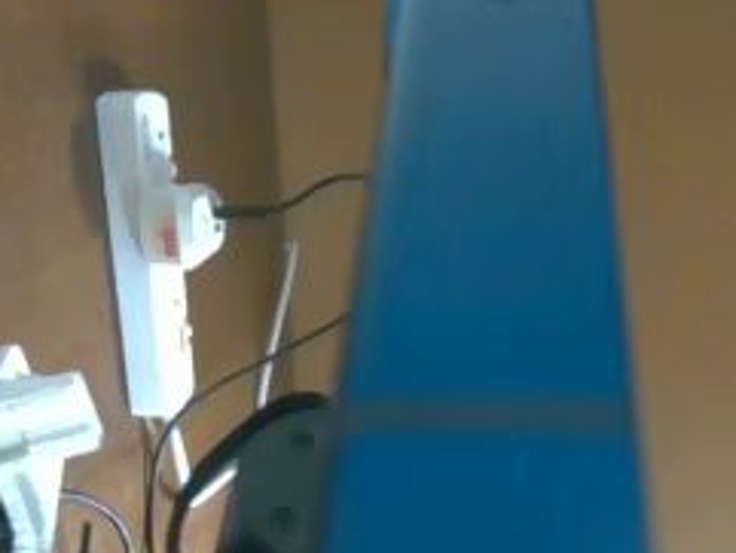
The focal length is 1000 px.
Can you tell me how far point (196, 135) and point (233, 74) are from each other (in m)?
0.113

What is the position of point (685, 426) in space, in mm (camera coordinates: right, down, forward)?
(332, 156, 995)

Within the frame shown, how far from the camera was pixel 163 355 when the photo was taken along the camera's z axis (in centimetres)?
66.1

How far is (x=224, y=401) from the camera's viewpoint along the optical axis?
0.854 meters

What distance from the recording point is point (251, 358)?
0.924 m

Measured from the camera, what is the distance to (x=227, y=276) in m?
0.861

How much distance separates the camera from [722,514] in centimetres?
100.7

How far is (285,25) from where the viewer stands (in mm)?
1016

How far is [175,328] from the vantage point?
680 millimetres

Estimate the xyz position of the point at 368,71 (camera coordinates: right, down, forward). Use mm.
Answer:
(4, -201, 1011)

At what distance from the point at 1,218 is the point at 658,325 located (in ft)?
2.171

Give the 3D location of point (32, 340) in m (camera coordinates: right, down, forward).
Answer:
(-0.173, 0.035, 0.548)

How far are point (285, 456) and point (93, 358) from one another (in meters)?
0.369

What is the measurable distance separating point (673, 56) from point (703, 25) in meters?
0.040

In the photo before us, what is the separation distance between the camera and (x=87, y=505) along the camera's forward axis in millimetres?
597

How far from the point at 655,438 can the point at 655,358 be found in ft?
0.286

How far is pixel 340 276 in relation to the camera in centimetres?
104.8
